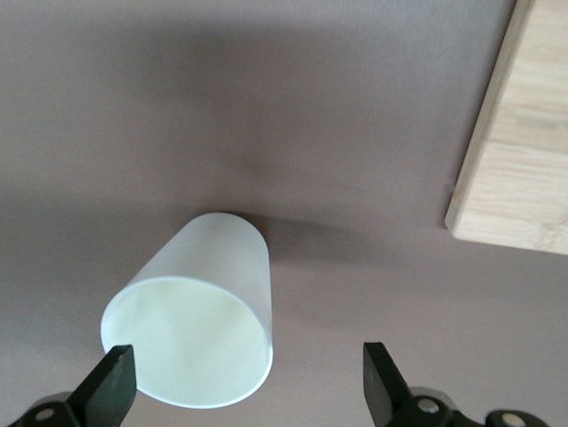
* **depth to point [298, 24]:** 18.1 cm
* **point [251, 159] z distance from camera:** 21.1 cm
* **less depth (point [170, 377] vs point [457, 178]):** point [170, 377]
